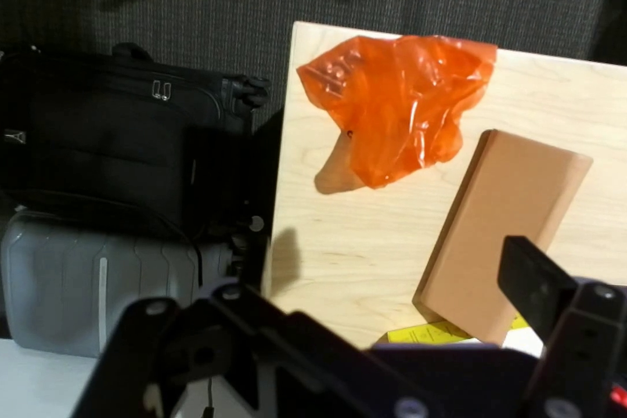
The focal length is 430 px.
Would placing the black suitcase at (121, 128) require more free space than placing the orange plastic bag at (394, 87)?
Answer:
Yes
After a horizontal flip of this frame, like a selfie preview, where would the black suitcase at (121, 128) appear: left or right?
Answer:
Right
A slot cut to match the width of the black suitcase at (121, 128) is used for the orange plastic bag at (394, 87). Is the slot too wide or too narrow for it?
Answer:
Too wide
